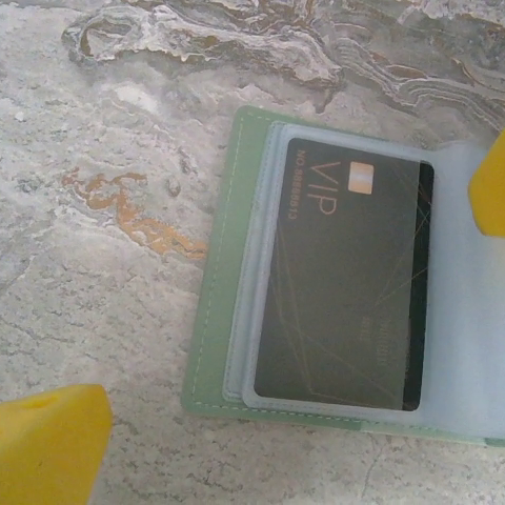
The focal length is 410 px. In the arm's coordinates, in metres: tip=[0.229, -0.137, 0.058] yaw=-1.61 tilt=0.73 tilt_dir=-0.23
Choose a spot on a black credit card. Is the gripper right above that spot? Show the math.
Black credit card: pixel (342, 341)
Where the gripper would land: (296, 397)
Gap right in the image ≈ 0.014 m
Gap up in the image ≈ 0.018 m
Image right, in the arm's axes = (cos(yaw), sin(yaw)) = (cos(-1.61), sin(-1.61)) = (-0.039, -0.999)
Image up, in the arm's axes = (-sin(yaw), cos(yaw)) = (0.999, -0.039)
Move = gap right × image right + gap up × image up = 0.014 × (-0.039, -0.999) + 0.018 × (0.999, -0.039) = (0.017, -0.015) m
New position = tip + move = (0.229, -0.137) + (0.017, -0.015) = (0.246, -0.152) m
Length of the move = √(0.017² + (-0.015)²) = 0.023 m
Lined up (within 0.02 m)? 0.023 ≥ 0.02, so no
